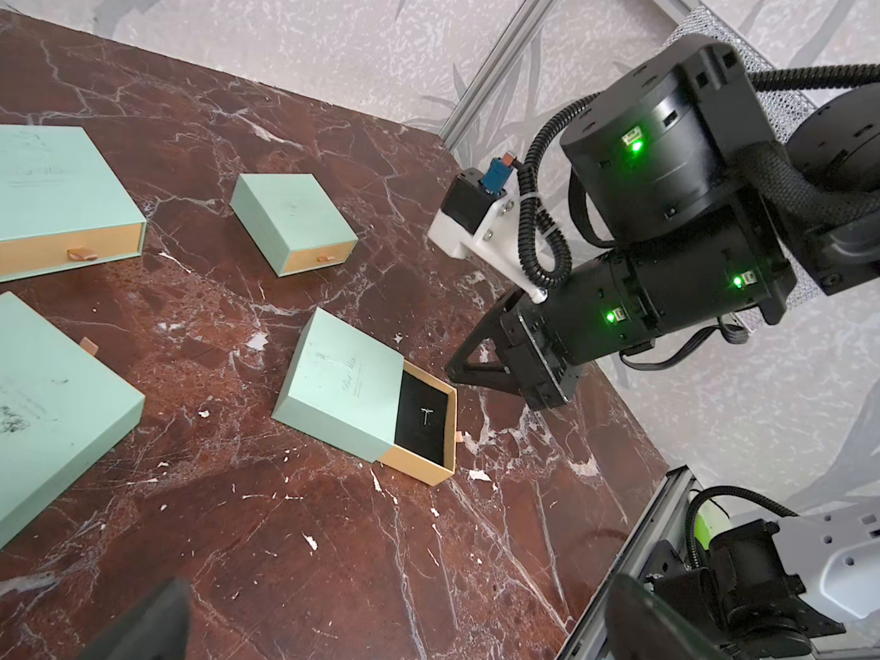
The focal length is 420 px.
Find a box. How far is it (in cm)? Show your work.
Pixel: (356, 395)
Edge pixels: (353, 454), (399, 354)
Size in pixels = sqrt((399 - 353)^2 + (454 - 354)^2) = 110 px
Actual size: about 9.6 cm
Depth = focal length * actual size / size in pixels = 420 * 9.6 / 110 = 36.7 cm
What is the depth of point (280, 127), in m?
0.539
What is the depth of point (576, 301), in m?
0.254
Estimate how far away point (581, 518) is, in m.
0.474
